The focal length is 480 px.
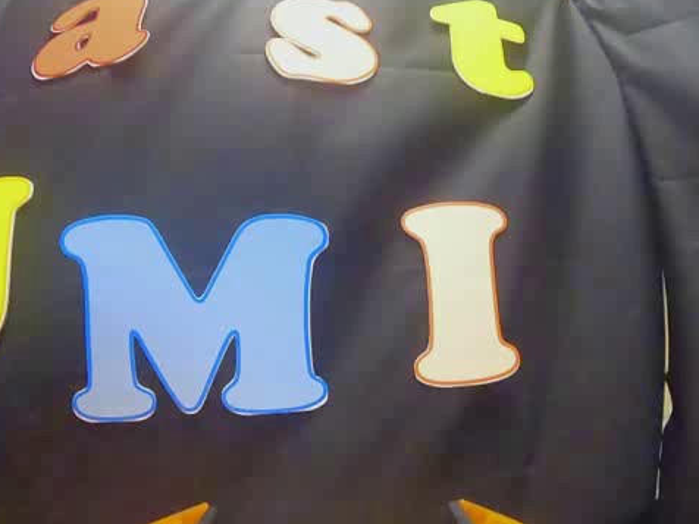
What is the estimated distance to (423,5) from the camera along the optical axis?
709 millimetres

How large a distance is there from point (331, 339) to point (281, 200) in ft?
0.69

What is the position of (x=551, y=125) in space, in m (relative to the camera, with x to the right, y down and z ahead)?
(0.325, -0.264, 0.717)

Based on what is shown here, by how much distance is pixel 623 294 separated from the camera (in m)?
0.68

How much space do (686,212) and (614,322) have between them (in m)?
0.24

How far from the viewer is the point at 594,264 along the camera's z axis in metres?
0.68

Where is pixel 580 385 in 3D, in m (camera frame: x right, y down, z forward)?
(0.364, 0.201, 0.671)

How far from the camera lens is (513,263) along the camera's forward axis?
677mm

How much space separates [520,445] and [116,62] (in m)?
0.88

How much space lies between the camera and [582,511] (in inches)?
25.76

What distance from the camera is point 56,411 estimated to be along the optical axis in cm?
50.7

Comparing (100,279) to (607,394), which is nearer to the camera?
(100,279)

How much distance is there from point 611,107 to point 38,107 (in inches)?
35.08

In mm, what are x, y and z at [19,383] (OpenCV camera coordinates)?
(-427, 159, 502)

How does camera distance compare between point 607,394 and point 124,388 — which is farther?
point 607,394

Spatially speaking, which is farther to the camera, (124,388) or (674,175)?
(674,175)

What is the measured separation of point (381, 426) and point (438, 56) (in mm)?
630

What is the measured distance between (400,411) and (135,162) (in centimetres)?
51.2

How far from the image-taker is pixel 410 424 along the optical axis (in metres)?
0.61

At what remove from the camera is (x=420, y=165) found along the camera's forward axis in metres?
0.66

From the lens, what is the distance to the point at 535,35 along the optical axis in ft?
2.43
